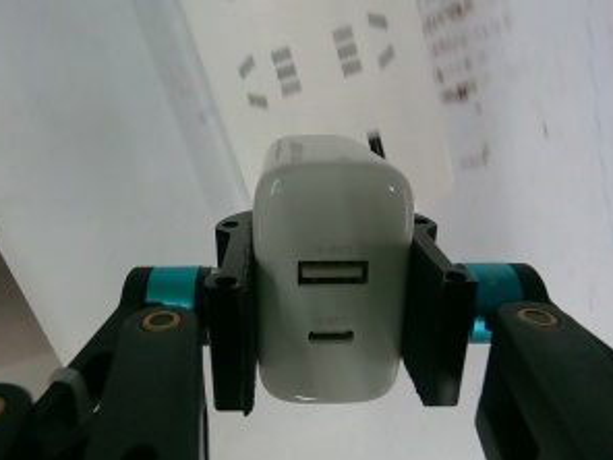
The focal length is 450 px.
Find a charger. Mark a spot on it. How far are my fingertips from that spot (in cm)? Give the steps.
Where the fingertips would meet: pixel (312, 274), depth ≈ 11.2 cm
Charger: pixel (334, 202), depth ≈ 8.8 cm
Forward = object depth − fingertip depth = 8.8 − 11.2 = -2.4 cm
Right of the fingertips ≈ 0.2 cm
Down from the fingertips ≈ -1.6 cm
Straight-line distance = √(forward² + right² + down²) = √((-2.4)² + 0.2² + (-1.6)²) = 2.9 cm
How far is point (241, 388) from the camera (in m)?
0.086
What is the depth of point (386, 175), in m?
0.088
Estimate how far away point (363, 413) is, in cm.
25.9
